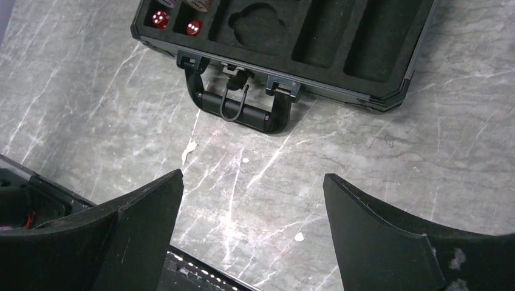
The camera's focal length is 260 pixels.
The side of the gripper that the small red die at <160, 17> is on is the left.
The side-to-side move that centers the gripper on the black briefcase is 7.6 centimetres right.
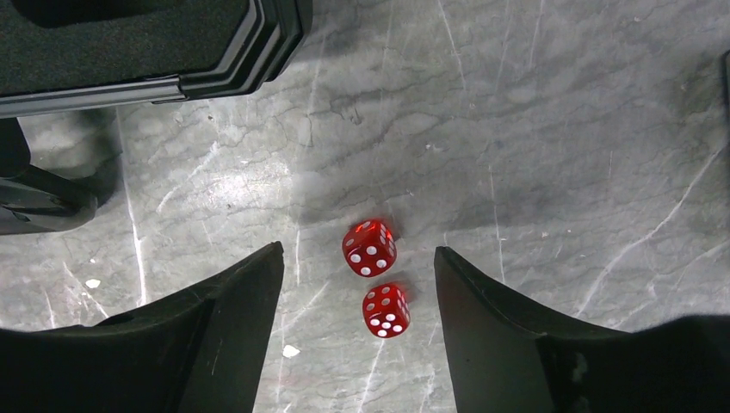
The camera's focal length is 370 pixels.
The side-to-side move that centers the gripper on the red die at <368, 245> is 0.5 centimetres right.
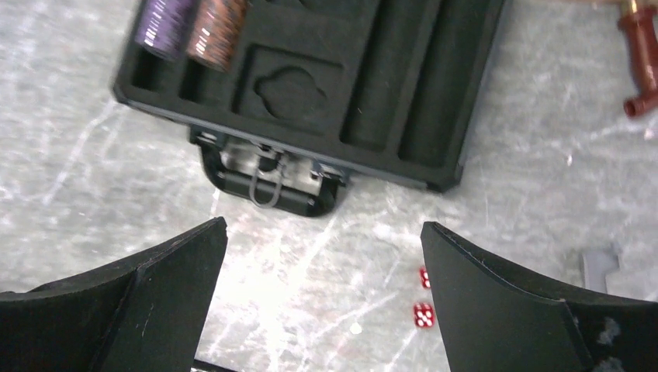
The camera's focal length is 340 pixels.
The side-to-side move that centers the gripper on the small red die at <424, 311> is 9.2 centimetres right.
